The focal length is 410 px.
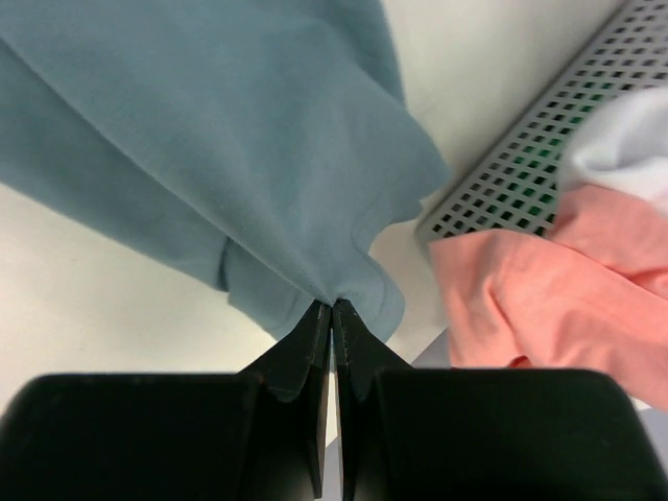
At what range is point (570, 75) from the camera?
304 mm

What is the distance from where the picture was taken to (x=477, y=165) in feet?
1.06

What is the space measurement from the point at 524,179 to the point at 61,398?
0.29 metres

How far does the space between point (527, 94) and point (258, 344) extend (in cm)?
27.6

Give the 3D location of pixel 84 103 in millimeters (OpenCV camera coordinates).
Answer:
(-92, -54, 152)

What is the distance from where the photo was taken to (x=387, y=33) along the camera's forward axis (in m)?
0.20

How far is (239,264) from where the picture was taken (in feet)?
0.75

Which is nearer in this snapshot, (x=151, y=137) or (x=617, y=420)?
(x=617, y=420)

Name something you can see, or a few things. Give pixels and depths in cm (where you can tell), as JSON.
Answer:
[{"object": "salmon pink t-shirt", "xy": [543, 283], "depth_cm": 21.1}, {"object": "white mesh basket", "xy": [522, 157]}]

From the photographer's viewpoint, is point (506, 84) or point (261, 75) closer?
point (261, 75)

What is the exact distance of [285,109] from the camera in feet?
0.65

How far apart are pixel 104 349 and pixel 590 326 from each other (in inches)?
10.50

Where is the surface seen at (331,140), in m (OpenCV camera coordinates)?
(0.001, -0.057, 0.218)

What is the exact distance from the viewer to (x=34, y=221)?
17.1 centimetres

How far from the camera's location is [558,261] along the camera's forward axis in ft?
0.68

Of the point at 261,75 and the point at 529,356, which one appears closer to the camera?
the point at 261,75

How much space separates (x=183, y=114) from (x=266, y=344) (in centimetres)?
18.3

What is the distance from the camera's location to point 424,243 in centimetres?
32.7
